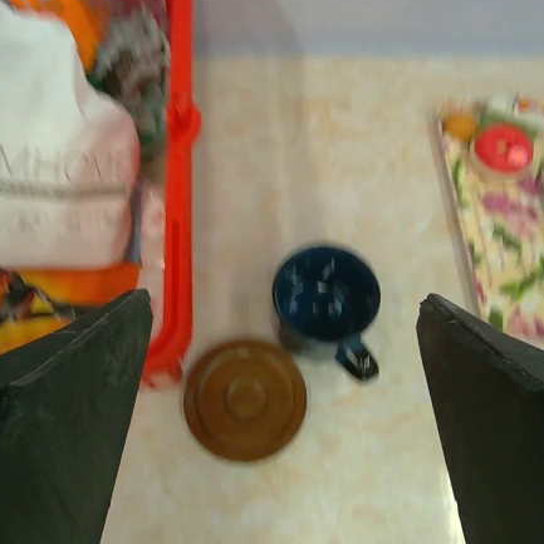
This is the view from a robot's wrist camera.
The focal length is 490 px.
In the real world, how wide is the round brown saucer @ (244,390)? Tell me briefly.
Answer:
4.5 inches or so.
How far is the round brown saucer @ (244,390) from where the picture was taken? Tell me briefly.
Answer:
Estimated at 18.5 inches.
